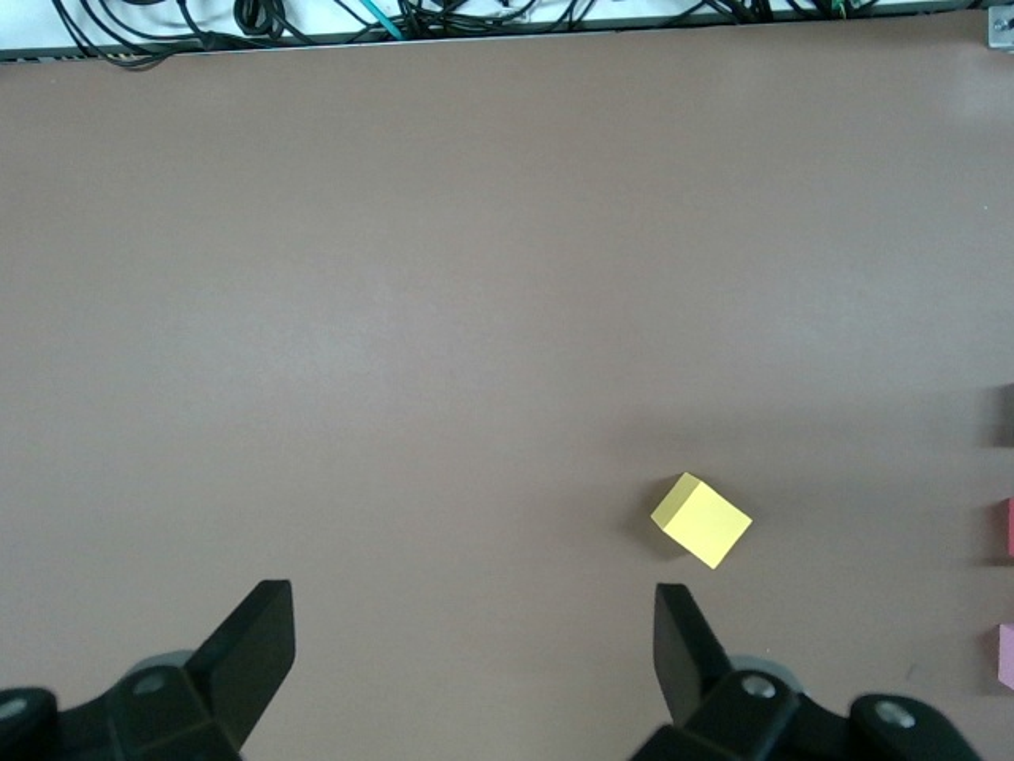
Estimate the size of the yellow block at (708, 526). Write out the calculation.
Real span: about 7.6 cm
Endpoints: (668, 495), (732, 544)
Apparent span = sqrt((732 - 668)^2 + (544 - 495)^2) = 81 px
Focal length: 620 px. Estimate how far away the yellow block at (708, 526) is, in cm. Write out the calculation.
Depth = focal length * real span / apparent span = 620 * 7.6 / 81 = 58.2 cm
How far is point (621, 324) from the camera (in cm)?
64.5
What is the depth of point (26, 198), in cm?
65.3
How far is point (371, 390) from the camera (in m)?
0.649
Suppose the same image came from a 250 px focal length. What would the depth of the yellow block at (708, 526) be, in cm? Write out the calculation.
Depth = focal length * real span / apparent span = 250 * 7.6 / 81 = 23.5 cm
